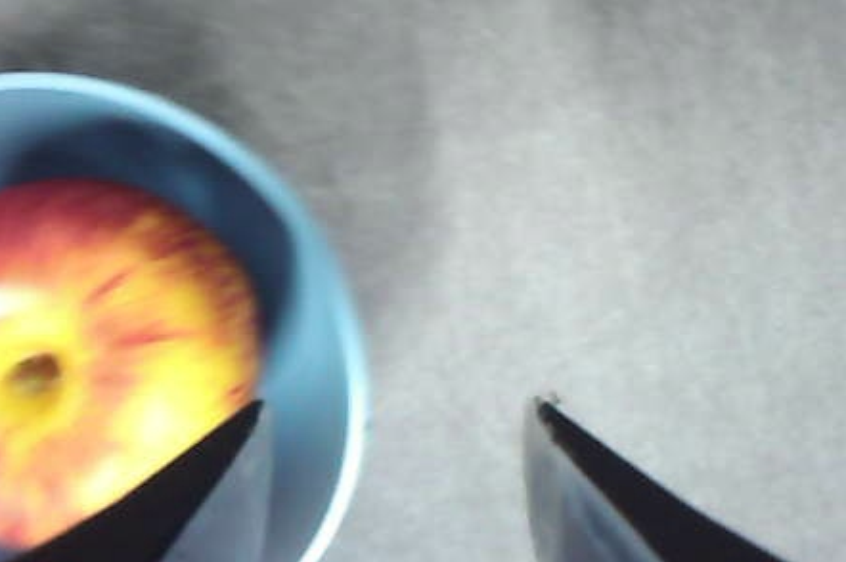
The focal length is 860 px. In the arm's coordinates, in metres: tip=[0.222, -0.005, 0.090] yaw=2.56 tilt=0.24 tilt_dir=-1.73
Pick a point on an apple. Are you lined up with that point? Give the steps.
Apple: pixel (54, 354)
Going straight down, the gripper lands at: (435, 304)
Gap right in the image ≈ -0.070 m
Gap up in the image ≈ 0.001 m
Image right, in the arm's axes = (cos(yaw), sin(yaw)) = (cos(2.56), sin(2.56)) = (-0.836, 0.549)
Image up, in the arm's axes = (-sin(yaw), cos(yaw)) = (-0.549, -0.836)
Move = gap right × image right + gap up × image up = -0.070 × (-0.836, 0.549) + 0.001 × (-0.549, -0.836) = (0.058, -0.039) m
Target = tip + move = (0.222, -0.005) + (0.058, -0.039) = (0.280, -0.044) m
Distance to move = √(0.058² + (-0.039)²) = 0.070 m
Lined up (within 0.02 m)? 0.070 ≥ 0.02, so no
